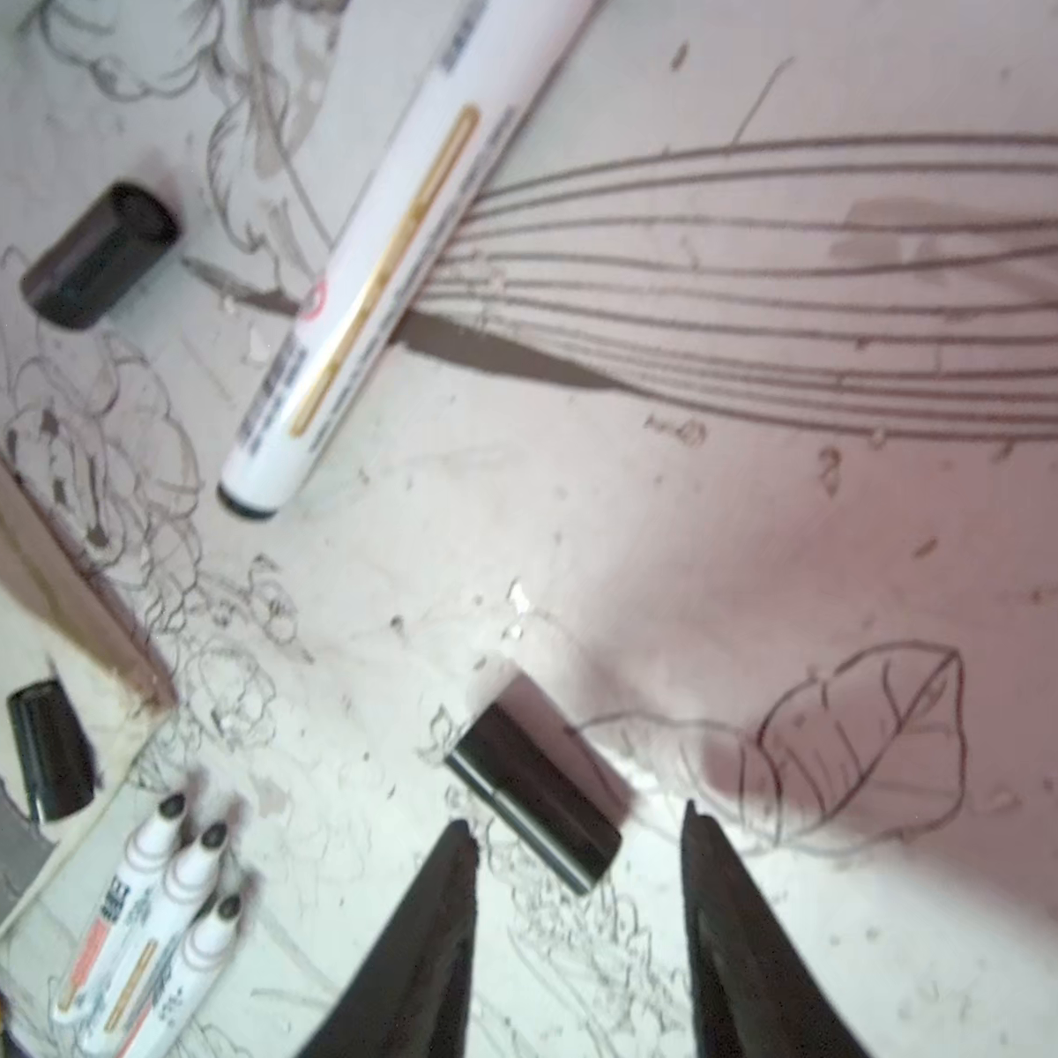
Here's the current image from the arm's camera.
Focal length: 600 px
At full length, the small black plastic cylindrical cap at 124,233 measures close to 3 centimetres.
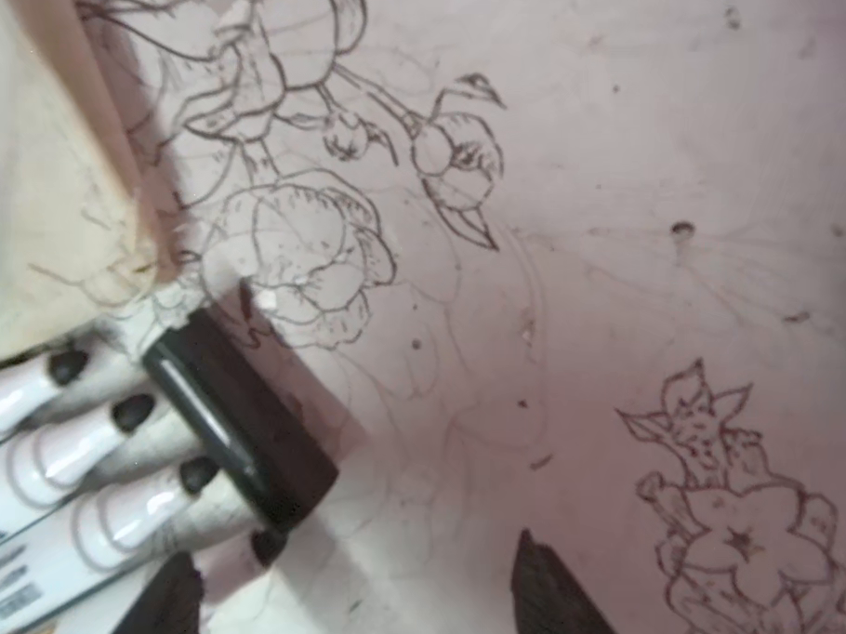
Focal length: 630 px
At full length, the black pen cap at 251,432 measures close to 3 centimetres.
